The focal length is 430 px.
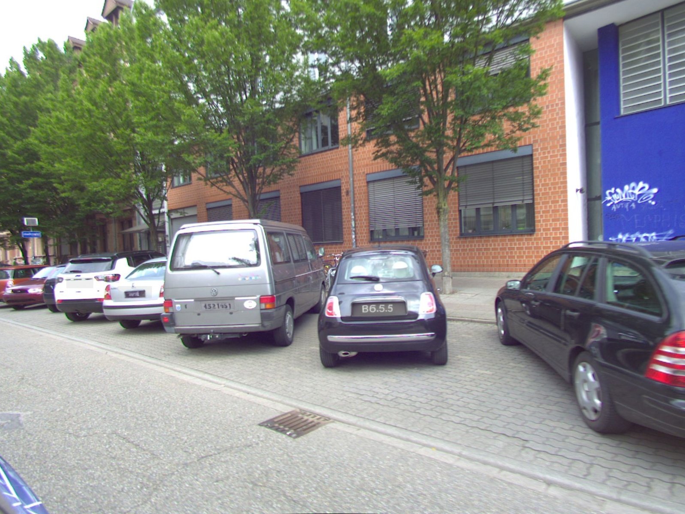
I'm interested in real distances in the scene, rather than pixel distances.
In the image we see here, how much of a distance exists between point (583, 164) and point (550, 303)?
11114 millimetres

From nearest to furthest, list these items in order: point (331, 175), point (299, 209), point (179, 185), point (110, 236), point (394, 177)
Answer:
point (394, 177), point (331, 175), point (299, 209), point (179, 185), point (110, 236)

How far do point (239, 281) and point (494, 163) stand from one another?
9.93 meters

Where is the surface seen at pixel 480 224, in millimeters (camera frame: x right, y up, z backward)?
(4398, 1013, -13647)

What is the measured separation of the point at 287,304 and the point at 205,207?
59.6ft

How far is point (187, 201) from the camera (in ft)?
79.5

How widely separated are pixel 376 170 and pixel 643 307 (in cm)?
1338

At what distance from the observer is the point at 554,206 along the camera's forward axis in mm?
12121

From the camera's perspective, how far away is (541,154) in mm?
12304

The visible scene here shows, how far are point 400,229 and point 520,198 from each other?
4.40 metres

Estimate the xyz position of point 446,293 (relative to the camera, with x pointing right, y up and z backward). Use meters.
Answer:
(1.20, -0.41, -4.96)

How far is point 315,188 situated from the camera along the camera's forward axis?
17807mm

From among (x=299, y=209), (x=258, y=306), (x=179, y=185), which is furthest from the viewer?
(x=179, y=185)

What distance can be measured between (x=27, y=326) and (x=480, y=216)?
42.2 feet

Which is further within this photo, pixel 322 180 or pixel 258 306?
pixel 322 180

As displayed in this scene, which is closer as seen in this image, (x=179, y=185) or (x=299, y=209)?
(x=299, y=209)

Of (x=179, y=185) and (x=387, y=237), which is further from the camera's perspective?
(x=179, y=185)

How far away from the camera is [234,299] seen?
237 inches

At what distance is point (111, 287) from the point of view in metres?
8.08

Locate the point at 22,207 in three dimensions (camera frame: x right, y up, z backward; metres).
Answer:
(-19.55, 2.93, -25.83)

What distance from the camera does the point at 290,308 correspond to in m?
5.90

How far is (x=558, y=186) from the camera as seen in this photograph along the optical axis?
12014 mm

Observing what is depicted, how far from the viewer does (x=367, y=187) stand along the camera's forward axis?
53.3 feet
